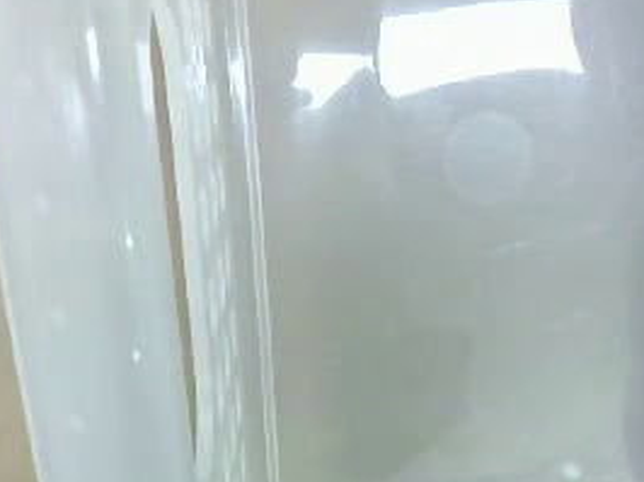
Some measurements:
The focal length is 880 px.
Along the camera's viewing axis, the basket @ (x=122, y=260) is 7.8 centimeters out.
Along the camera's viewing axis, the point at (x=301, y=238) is 17.0 centimeters out.
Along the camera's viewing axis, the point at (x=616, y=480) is 18.8 centimeters out.
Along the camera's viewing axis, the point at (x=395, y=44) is 16.0 centimeters out.
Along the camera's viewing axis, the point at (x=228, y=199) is 16.2 centimeters out.
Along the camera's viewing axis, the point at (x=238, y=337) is 16.7 centimeters out.
